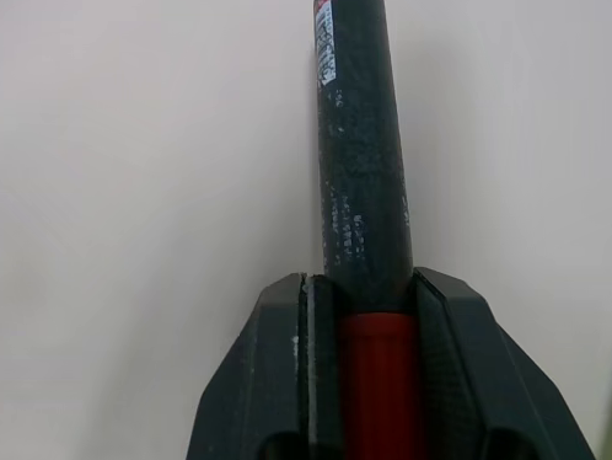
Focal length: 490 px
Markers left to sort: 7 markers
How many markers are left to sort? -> There are 7 markers left to sort.
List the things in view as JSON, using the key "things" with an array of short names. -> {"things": ["marker", "gripper fingers", "pale surface"]}
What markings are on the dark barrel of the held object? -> Worn, pale printed lettering and a label
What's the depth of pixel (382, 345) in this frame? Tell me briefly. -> Looks like 7.8 cm.
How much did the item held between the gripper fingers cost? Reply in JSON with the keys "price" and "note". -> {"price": null, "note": "The photo can't show what the item cost."}
